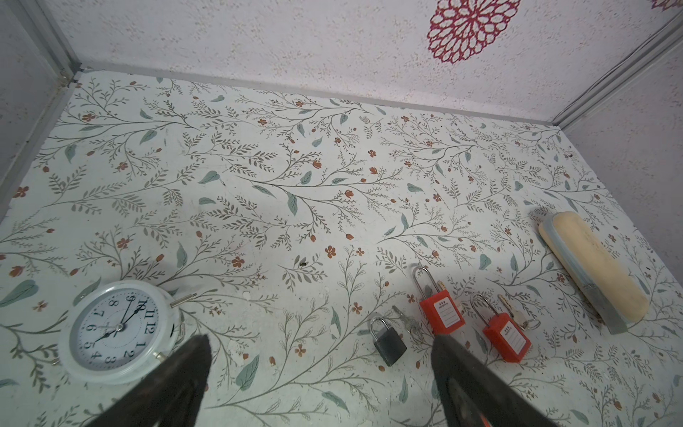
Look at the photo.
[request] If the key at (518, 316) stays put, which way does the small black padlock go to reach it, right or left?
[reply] right
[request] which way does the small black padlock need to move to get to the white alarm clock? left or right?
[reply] left
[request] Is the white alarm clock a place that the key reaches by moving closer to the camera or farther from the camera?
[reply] closer
